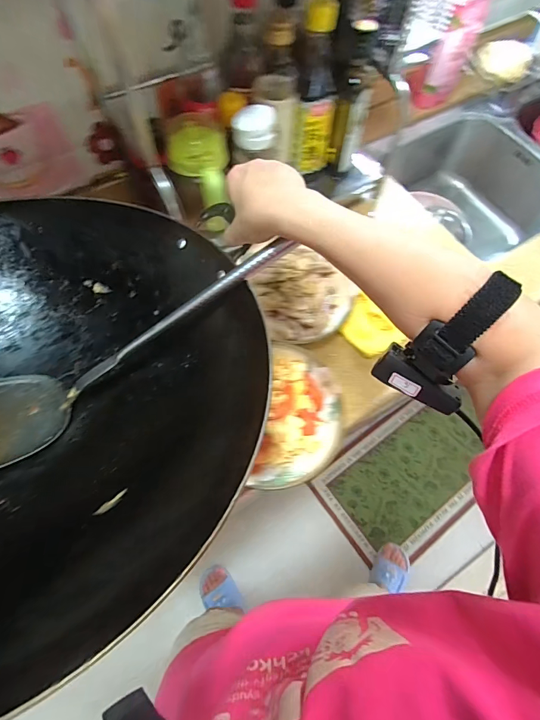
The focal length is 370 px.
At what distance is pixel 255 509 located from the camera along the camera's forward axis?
1.200m

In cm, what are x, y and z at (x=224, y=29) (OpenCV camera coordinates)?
(-6.2, -44.7, 49.4)

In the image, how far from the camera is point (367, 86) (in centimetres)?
54.7

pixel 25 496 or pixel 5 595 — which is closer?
pixel 5 595

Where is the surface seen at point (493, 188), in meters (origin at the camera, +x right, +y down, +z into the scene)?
(0.587, -0.451, 0.962)

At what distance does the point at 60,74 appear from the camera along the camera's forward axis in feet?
1.586

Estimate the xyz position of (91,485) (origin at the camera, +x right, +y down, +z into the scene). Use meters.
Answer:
(-0.162, 0.114, 0.333)

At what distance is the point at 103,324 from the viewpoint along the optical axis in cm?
43.5

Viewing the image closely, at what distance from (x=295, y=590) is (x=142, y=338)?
1085mm

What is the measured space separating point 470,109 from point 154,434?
108.8 cm

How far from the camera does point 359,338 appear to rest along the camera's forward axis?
56.5 cm

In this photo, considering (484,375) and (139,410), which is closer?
(484,375)

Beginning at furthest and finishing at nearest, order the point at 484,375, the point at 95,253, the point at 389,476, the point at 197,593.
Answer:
1. the point at 389,476
2. the point at 197,593
3. the point at 95,253
4. the point at 484,375

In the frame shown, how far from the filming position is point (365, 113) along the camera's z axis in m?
0.580

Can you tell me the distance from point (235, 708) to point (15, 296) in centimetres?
45.5

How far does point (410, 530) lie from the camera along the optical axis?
1.206 metres

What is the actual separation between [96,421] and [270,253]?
0.812 ft

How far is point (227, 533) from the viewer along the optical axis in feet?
3.823

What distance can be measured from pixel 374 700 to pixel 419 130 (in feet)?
3.534

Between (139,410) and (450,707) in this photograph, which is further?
(139,410)

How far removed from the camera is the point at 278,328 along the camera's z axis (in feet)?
1.764

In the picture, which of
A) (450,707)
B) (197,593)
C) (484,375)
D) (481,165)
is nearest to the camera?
(450,707)

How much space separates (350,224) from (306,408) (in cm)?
29.3
